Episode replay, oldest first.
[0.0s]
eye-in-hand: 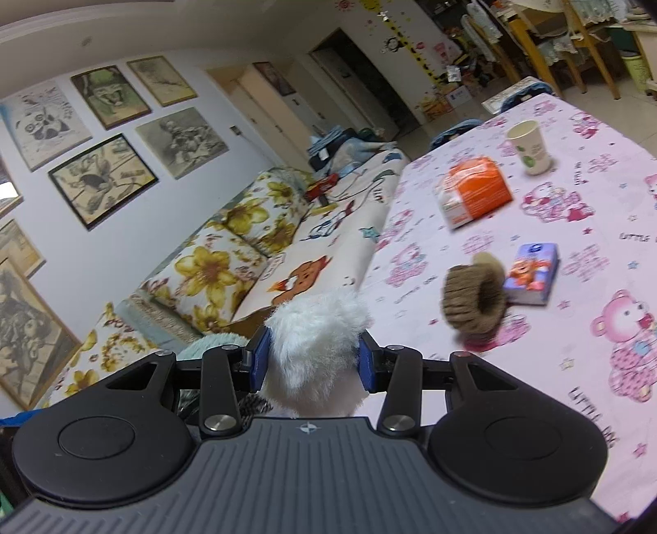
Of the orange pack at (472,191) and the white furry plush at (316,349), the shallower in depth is the white furry plush.
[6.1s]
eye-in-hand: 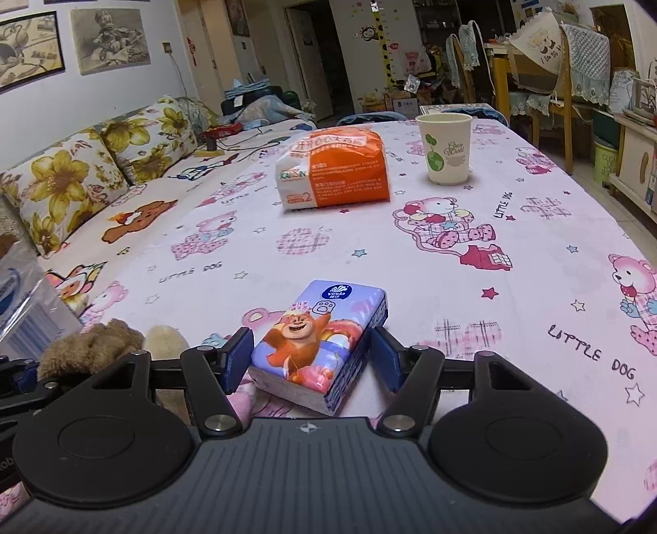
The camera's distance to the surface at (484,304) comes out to six inches.
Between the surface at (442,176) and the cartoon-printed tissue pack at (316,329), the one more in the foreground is the cartoon-printed tissue pack at (316,329).
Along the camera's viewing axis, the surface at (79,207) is twenty-eight inches out.
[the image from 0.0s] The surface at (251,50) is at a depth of ninety-eight inches.
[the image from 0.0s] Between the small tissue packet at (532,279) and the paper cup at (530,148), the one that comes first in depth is the small tissue packet.
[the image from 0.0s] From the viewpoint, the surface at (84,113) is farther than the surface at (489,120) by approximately seventeen inches.
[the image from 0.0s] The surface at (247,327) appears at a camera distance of fifteen inches.
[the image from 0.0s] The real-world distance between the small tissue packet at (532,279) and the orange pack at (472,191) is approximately seven inches.
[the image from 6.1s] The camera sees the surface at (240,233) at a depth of eleven inches.
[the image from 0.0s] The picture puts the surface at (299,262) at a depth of forty-three inches.
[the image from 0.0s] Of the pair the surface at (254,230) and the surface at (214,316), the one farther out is the surface at (254,230).
